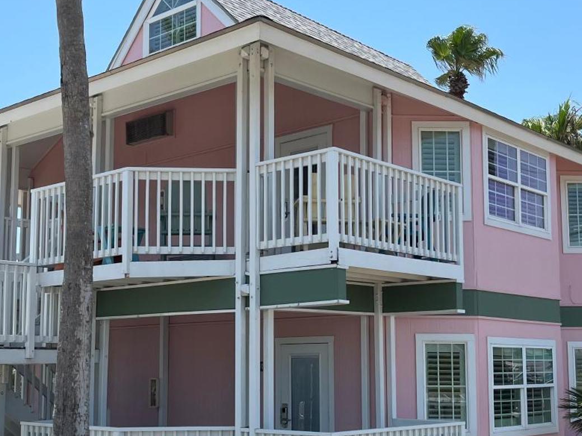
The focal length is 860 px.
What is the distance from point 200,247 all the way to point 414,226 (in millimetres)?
2982

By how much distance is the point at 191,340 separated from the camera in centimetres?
1551

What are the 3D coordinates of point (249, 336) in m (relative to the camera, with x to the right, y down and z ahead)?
(-0.53, 1.51, 10.94)

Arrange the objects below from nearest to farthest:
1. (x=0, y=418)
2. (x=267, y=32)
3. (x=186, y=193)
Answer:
(x=267, y=32) < (x=0, y=418) < (x=186, y=193)

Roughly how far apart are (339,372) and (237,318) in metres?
3.19

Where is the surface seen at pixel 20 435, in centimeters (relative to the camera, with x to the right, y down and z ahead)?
(-410, 330, 1292)

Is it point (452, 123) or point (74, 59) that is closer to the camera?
point (74, 59)

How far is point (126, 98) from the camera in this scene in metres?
13.6

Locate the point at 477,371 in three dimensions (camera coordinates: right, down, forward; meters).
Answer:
(2.95, 2.42, 13.47)

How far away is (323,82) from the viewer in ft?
41.0

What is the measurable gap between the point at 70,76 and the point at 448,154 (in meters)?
6.93

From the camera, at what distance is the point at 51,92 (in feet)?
42.2

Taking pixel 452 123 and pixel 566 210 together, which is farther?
pixel 566 210

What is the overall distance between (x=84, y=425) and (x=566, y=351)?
11.0 m

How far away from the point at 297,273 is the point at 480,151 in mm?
5029

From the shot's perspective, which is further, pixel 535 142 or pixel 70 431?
pixel 535 142

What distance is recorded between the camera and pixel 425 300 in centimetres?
1260

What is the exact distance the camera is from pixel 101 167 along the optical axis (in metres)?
13.5

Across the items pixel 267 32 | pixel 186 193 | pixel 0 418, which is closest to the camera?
pixel 267 32

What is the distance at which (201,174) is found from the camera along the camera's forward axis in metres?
11.3

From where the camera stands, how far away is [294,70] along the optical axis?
39.5 feet

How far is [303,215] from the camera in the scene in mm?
11522

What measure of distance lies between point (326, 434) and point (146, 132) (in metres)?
7.86
